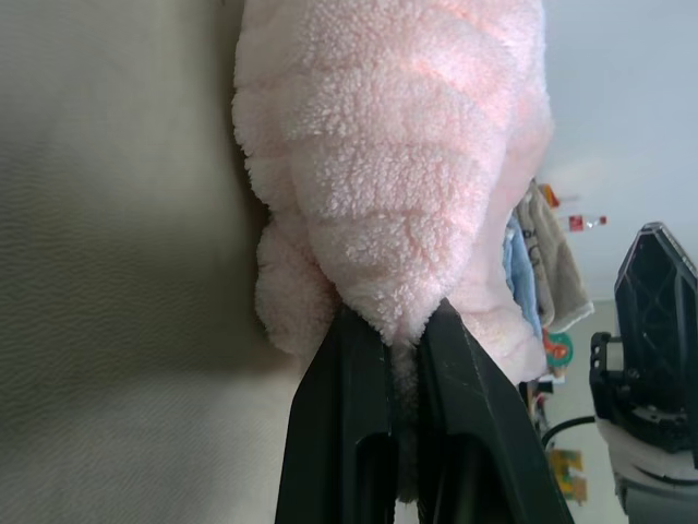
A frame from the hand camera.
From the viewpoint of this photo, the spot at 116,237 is 3in away.
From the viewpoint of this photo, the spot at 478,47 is 3in away.
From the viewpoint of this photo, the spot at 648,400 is 7in away.
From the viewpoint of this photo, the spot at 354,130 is 3in away.
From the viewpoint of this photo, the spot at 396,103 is 3in away.
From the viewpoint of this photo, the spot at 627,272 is 7in away.
